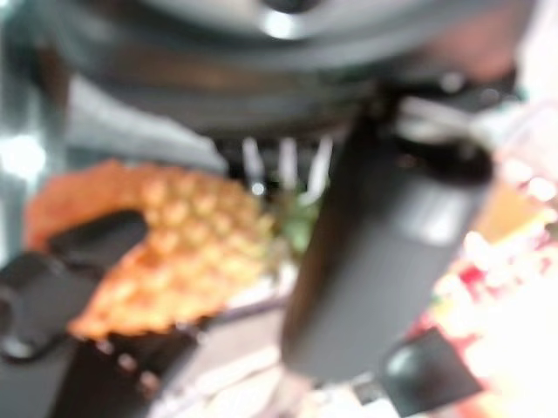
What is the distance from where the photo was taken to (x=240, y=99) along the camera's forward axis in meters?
0.054

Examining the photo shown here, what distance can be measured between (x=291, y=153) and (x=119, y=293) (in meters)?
0.111

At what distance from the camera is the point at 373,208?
4.6cm

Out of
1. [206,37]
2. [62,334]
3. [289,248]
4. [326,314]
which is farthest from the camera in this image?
[289,248]

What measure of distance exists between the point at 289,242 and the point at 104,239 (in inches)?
3.97

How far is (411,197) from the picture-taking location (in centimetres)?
4.2

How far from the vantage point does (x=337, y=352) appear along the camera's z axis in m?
0.076

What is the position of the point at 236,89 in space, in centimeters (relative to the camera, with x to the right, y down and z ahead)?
(-1.0, -2.5, 5.1)

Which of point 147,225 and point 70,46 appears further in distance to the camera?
point 147,225

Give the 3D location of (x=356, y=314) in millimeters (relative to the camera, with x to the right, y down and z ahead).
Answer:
(15, 23, 63)

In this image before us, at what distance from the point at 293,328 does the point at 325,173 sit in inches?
3.18

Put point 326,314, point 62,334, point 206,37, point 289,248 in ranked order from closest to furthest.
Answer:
point 206,37, point 326,314, point 62,334, point 289,248

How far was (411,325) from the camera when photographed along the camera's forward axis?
63mm

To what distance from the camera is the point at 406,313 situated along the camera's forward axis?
0.057 m

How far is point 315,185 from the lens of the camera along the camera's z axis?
14.7cm

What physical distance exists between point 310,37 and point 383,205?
0.093 ft

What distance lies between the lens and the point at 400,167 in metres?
0.043

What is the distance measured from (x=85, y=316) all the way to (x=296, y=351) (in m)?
0.109

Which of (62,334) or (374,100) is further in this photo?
(62,334)

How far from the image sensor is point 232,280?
0.495ft

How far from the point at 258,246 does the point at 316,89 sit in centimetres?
12.1

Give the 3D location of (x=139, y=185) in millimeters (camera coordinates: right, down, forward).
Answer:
(-77, -17, 135)

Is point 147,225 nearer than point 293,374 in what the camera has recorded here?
No
